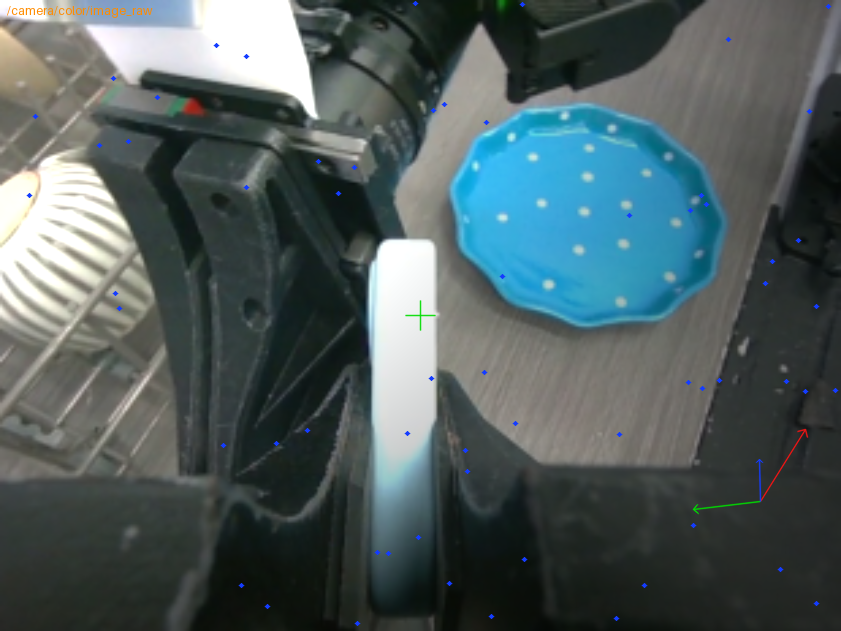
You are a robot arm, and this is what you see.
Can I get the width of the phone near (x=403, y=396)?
0.011 m
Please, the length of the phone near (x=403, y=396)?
0.067 m
